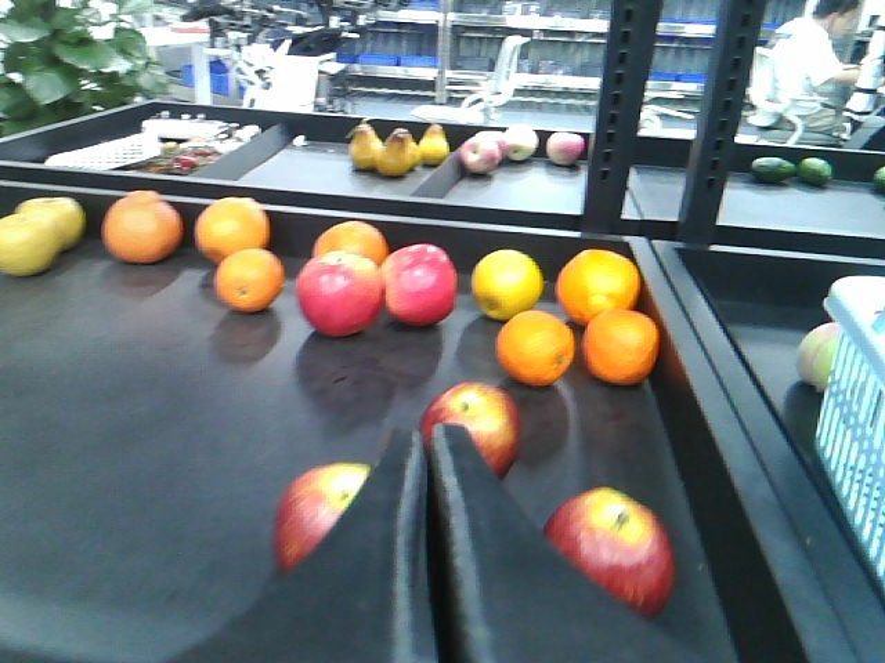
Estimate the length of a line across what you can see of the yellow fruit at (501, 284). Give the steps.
Actual size ~ 8.4 cm
Edge pixels: (474, 298), (539, 266)
Size in the image = sqrt((539 - 474)**2 + (298 - 266)**2) = 72 px
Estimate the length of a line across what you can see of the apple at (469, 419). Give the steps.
Actual size ~ 6.9 cm
Edge pixels: (431, 402), (517, 440)
Size in the image = sqrt((517 - 431)**2 + (440 - 402)**2) = 94 px
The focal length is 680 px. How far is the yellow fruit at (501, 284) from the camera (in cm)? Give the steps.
Distance from the camera = focal length * actual size / size in the image = 680 * 8.4 / 72 = 79.3 cm
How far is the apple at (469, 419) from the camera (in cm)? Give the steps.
Distance from the camera = focal length * actual size / size in the image = 680 * 6.9 / 94 = 49.9 cm
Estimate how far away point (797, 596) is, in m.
0.360
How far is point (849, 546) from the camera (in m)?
0.394
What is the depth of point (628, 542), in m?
0.383
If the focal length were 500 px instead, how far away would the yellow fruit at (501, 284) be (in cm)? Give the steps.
Distance from the camera = focal length * actual size / size in the image = 500 * 8.4 / 72 = 58.3 cm
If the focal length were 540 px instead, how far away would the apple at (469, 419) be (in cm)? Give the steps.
Distance from the camera = focal length * actual size / size in the image = 540 * 6.9 / 94 = 39.6 cm
